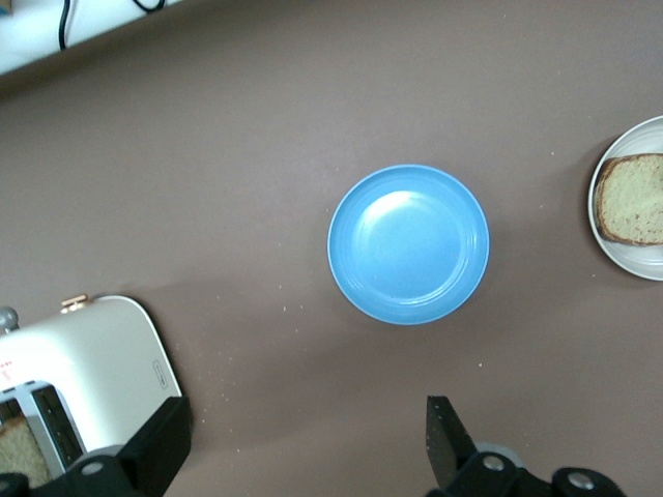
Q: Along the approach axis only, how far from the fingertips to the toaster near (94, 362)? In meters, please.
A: 0.239m
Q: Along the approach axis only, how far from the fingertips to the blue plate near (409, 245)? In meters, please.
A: 0.350m
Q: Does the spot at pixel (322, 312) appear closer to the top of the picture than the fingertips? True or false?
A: True
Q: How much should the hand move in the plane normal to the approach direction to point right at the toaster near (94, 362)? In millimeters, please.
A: 237mm to the left, 72mm down
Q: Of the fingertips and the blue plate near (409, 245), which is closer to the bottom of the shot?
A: The fingertips
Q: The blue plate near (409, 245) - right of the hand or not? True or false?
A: True
